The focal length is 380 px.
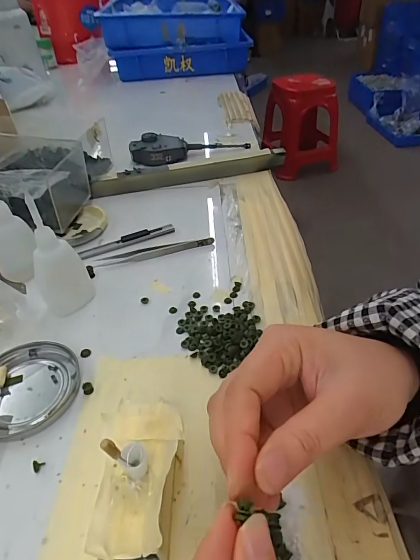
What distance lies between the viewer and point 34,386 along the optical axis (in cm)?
29.4

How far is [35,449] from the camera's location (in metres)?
0.256

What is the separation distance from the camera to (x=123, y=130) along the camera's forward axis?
1.054m

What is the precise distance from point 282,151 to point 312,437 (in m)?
0.454

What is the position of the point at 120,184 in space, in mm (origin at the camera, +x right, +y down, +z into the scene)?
(-119, -129, 509)

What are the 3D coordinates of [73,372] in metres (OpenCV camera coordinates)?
(-0.106, 0.073, 0.299)

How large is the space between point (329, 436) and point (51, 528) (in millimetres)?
171

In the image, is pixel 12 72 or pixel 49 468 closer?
pixel 49 468

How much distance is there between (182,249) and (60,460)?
0.232 meters

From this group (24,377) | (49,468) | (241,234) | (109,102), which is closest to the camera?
(49,468)

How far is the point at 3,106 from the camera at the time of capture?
0.613 metres

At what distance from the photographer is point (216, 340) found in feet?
1.013

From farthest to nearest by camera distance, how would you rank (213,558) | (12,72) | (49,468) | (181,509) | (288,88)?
(288,88) > (12,72) > (49,468) > (181,509) > (213,558)

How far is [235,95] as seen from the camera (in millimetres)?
791

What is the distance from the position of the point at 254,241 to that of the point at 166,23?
795 millimetres

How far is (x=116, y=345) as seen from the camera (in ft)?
1.053

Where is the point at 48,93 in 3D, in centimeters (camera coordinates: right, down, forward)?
(-36.6, -42.3, 86.3)

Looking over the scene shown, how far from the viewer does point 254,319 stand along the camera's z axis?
1.067ft

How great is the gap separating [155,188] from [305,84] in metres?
1.764

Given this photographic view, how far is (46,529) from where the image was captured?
0.725 ft

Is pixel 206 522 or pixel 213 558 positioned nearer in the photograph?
pixel 213 558

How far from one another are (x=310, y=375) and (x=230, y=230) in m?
0.274

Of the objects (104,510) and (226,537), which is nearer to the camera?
(226,537)
